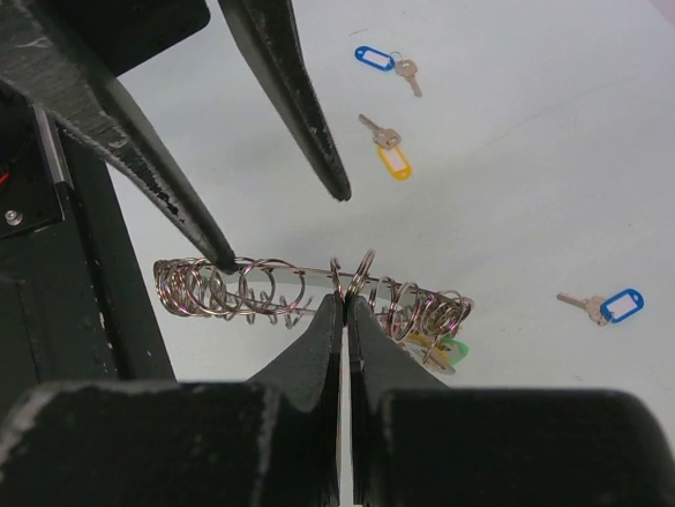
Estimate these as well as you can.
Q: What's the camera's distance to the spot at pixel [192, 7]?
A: 146 millimetres.
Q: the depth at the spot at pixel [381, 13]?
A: 542 millimetres.
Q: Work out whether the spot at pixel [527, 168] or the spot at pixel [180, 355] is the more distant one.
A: The spot at pixel [527, 168].
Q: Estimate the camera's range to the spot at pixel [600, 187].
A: 470 millimetres.
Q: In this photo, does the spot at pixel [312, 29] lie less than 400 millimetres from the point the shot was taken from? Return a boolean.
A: False
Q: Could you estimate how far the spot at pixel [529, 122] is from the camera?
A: 496 millimetres.
